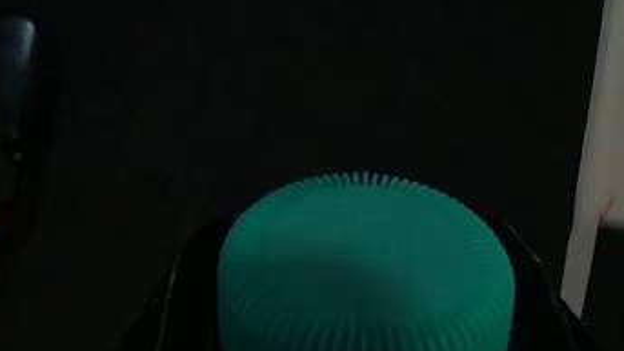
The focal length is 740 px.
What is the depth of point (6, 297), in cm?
59.1
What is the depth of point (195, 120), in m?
0.617
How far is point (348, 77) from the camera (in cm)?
63.8
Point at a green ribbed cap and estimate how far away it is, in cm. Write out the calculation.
Pixel: (366, 290)
Edges: (221, 320), (510, 320)
Size in the image = 510 − 221 = 289 px
Actual size ≈ 2.6 cm
Depth = focal length × actual size / size in the image = 740 × 2.6 / 289 = 6.7 cm
